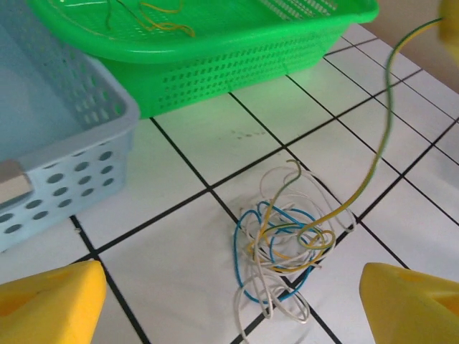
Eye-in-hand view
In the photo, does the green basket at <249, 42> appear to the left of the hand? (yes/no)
No.
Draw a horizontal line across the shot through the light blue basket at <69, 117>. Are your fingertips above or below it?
Below.
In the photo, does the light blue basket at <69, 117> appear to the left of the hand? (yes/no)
Yes.
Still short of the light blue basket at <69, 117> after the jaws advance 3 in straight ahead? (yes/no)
Yes.
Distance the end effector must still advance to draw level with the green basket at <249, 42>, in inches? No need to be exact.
Approx. 7 in.
